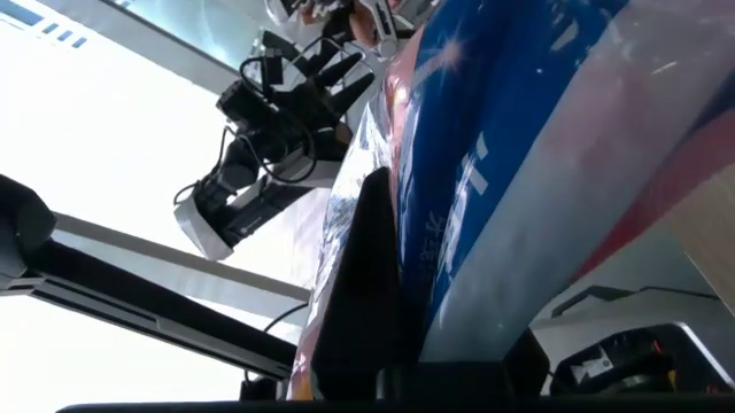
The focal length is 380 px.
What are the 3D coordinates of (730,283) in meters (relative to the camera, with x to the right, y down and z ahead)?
(0.313, 0.068, 0.319)

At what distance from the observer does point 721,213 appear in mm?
339

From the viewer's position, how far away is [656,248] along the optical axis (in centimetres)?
94.2

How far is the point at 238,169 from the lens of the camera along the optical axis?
0.565 m

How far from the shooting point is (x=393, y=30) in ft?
6.589

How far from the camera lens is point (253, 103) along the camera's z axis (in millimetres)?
518

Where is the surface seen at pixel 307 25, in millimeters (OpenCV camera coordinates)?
(-422, -1303, 2738)

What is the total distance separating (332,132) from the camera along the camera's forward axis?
0.543 metres

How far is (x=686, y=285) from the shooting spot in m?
0.862

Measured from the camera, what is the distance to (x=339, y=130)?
21.54 inches

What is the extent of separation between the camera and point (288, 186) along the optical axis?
565 mm
